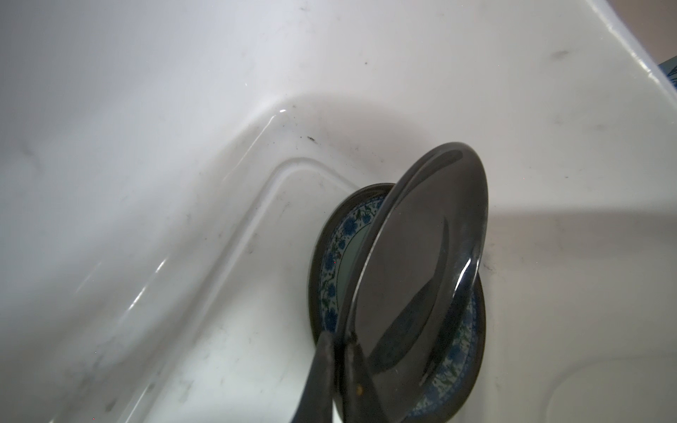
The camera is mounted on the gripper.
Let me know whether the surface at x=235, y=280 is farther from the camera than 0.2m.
No.
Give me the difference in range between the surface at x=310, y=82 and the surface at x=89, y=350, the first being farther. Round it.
About 0.06m.
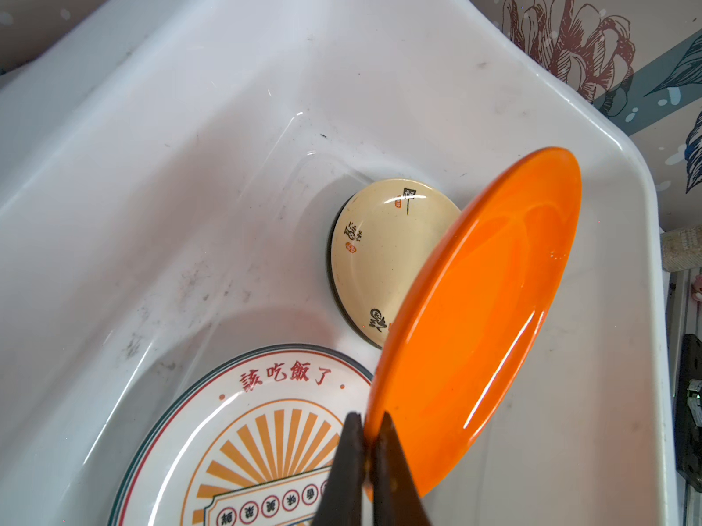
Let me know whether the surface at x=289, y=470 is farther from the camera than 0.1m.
Yes.
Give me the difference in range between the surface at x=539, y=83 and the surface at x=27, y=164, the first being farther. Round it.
About 0.11m.
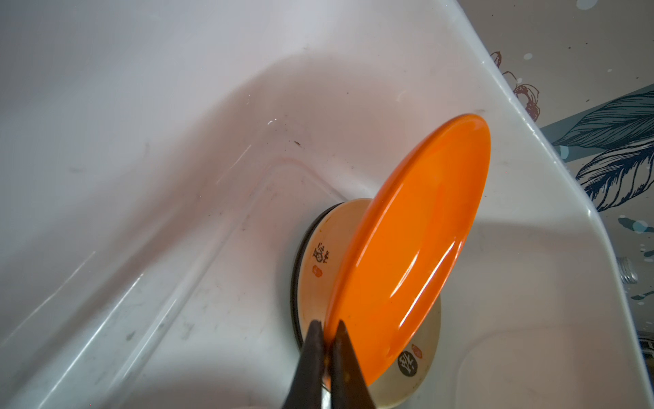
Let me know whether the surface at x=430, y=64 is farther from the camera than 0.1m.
Yes.
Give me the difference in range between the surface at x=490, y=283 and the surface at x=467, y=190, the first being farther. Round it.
About 0.07m.
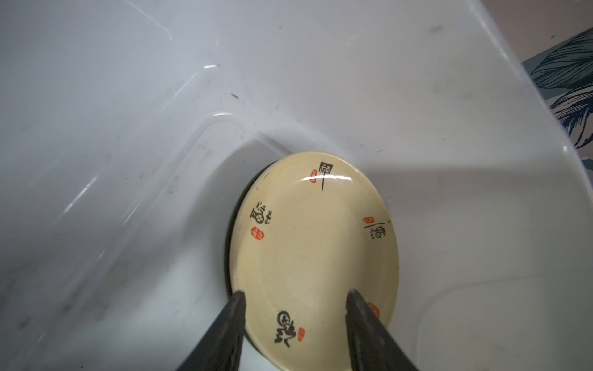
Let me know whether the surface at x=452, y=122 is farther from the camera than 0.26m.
No.
